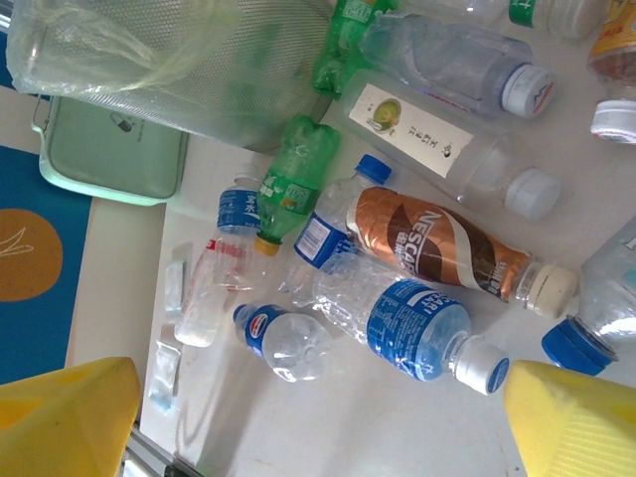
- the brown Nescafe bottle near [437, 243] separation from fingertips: 19.6 cm
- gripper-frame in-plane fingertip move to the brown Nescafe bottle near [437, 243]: right: 8.1 cm, then down: 5.2 cm
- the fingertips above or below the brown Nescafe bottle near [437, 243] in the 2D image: below
